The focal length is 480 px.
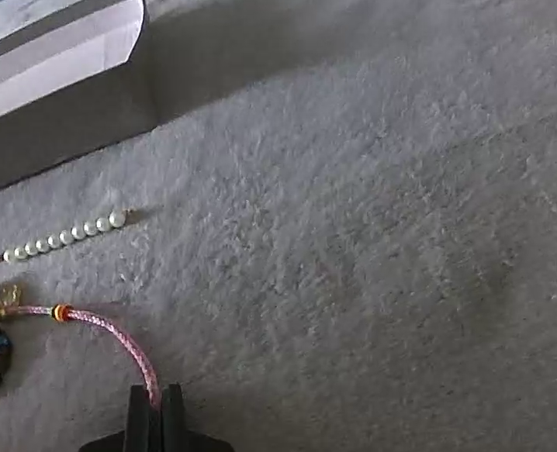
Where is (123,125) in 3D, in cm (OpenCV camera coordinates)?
(-7.0, -4.8, 21.1)

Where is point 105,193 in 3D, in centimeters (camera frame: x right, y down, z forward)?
(-7.1, -1.4, 19.0)

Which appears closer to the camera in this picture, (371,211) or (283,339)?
(283,339)

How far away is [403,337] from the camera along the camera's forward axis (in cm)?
11.6

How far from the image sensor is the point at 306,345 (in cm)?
12.0

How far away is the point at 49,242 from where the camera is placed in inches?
6.67

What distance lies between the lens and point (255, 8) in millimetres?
310

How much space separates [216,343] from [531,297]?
0.09 m

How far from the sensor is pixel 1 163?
0.20 meters

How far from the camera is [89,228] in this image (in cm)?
16.9

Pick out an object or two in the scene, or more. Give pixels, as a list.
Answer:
- pink braided cord bracelet (109,333)
- pearl strand (71,236)

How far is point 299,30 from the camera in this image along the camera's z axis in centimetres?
26.3

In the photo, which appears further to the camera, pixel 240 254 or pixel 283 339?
pixel 240 254

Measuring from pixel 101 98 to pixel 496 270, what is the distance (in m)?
0.17

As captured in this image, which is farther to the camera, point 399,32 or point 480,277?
point 399,32

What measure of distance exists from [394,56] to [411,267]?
129 millimetres

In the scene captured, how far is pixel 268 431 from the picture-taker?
0.343ft

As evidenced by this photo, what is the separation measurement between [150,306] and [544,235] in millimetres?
124
